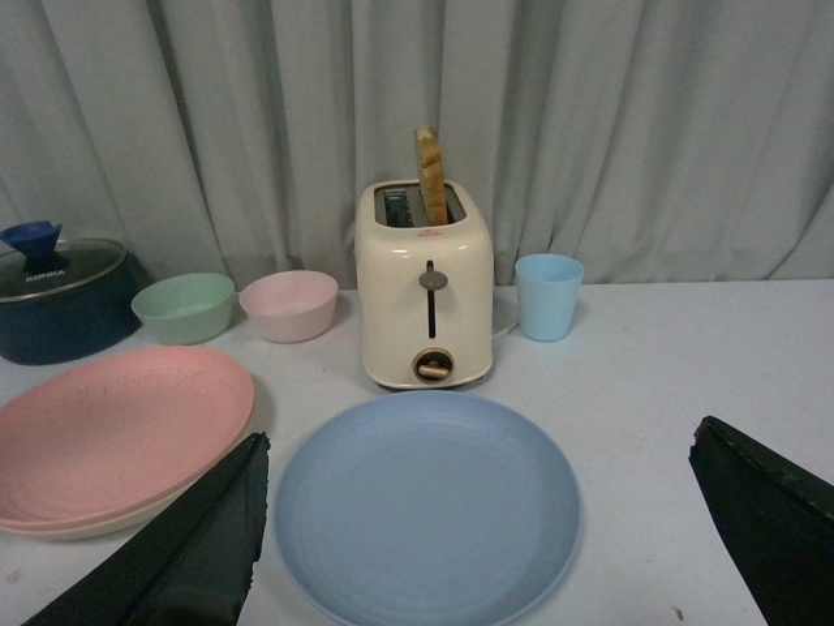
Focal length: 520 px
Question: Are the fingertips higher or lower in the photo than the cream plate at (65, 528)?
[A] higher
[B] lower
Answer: A

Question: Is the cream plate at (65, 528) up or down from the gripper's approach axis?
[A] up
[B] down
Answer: B

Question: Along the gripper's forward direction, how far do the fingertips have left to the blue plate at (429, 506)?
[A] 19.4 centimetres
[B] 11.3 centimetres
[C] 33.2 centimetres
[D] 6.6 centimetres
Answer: A

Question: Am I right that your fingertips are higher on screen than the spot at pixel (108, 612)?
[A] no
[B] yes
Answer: B

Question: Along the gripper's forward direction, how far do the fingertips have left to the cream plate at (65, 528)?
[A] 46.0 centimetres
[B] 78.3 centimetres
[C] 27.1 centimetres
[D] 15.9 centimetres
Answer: D

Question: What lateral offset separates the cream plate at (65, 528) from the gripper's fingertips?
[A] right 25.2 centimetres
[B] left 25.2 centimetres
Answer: B

